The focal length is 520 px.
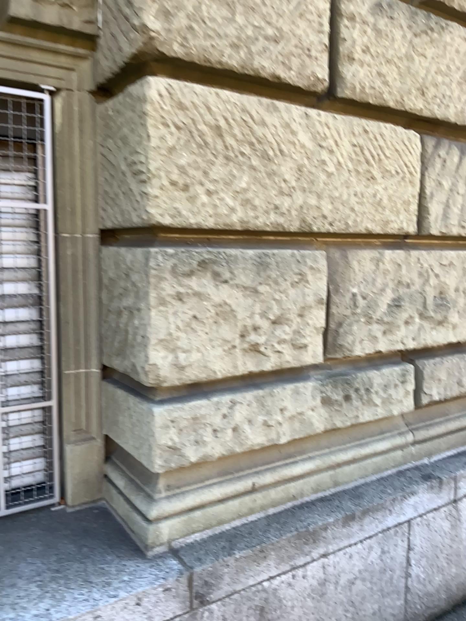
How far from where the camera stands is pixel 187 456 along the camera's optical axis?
5.67 ft

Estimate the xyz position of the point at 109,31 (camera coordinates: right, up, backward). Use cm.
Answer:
(-38, 85, -161)

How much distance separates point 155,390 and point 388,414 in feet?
3.95

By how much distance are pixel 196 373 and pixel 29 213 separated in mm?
830

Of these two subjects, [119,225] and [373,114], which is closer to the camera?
[119,225]

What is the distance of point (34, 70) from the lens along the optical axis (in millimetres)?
1747

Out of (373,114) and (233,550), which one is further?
(373,114)

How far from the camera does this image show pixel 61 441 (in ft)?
6.39

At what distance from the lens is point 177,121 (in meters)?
1.59

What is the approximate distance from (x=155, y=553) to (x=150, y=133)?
130 cm

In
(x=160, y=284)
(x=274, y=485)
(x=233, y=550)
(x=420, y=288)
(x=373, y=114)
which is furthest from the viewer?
(x=420, y=288)

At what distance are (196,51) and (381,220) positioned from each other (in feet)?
3.40

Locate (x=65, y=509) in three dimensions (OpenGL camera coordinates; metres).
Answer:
(-0.61, -0.75, -1.88)

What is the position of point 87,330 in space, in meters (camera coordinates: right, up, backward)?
(-0.54, -0.10, -1.91)

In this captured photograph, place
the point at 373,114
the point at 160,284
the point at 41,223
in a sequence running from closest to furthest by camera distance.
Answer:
1. the point at 160,284
2. the point at 41,223
3. the point at 373,114

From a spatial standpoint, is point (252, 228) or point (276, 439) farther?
point (276, 439)

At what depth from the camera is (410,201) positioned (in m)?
2.28

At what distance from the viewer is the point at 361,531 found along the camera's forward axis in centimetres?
209

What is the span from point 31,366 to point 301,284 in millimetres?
1080

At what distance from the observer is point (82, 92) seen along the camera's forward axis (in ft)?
5.95

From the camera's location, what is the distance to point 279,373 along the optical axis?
1946mm

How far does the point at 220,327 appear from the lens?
1.74 metres

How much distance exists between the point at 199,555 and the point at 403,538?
108cm
